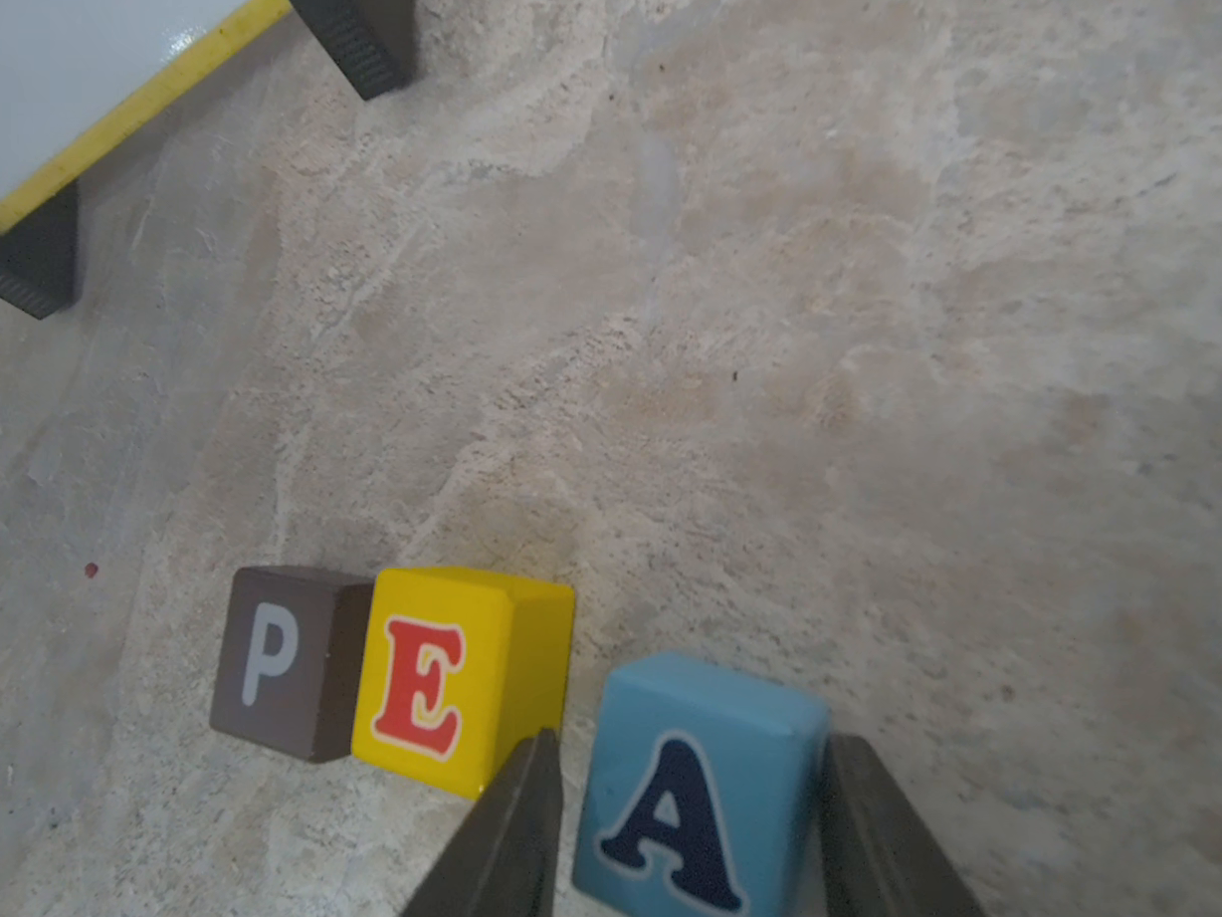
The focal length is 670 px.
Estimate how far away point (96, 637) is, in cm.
18.1
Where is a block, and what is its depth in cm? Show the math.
Position in the image: (702, 787)
Edges: (588, 779), (807, 827)
Span in pixels = √((807 − 588)² + (827 − 779)²) = 224 px
Real span ≈ 3.0 cm
Distance = focal length × real span / span in pixels = 670 × 3.0 / 224 = 9.0 cm
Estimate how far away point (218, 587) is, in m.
0.165
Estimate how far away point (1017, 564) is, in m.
0.097
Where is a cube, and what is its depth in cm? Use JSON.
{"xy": [297, 612], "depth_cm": 13.0}
